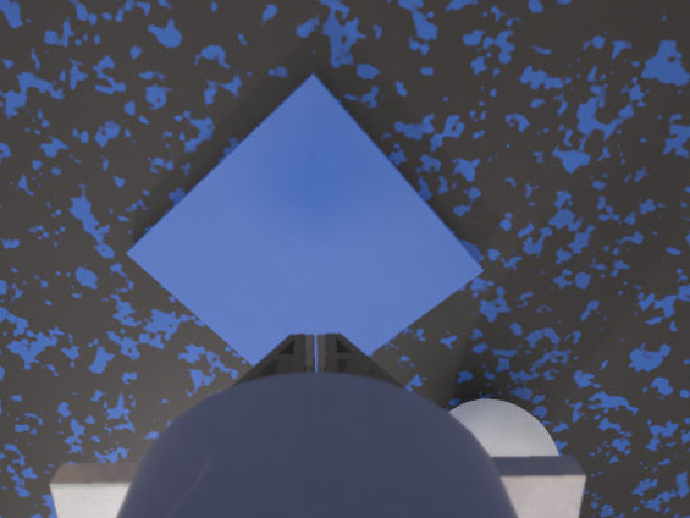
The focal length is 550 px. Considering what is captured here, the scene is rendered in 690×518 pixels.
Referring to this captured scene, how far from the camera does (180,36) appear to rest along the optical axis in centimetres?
17.2

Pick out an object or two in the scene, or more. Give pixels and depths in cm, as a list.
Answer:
- tile (305, 236): 19.4 cm

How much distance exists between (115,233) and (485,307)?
0.470 feet

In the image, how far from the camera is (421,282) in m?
0.203

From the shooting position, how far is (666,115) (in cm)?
18.9

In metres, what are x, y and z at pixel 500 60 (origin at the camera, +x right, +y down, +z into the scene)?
(0.050, -0.064, 0.180)

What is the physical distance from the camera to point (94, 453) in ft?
0.788

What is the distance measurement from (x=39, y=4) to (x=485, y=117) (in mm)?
148

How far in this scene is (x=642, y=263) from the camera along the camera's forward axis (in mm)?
211

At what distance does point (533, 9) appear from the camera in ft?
0.570

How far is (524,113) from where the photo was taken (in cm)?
18.7

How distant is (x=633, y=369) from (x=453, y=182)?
0.367 feet

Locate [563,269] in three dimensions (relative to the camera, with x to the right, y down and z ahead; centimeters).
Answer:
(8.1, 0.4, 21.1)

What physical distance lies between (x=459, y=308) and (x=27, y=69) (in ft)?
0.575

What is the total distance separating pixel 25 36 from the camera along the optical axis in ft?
0.556
